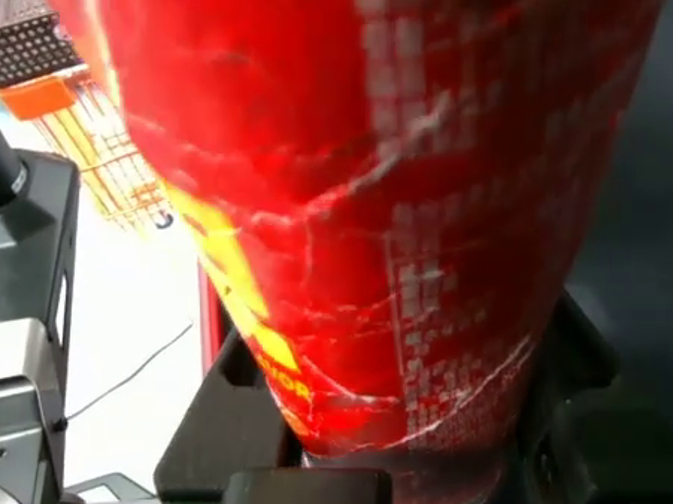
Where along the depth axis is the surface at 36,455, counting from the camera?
about 0.335 m
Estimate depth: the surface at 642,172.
about 0.243 m
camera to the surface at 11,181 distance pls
about 0.464 m
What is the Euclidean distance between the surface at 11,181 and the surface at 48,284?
about 0.118 m
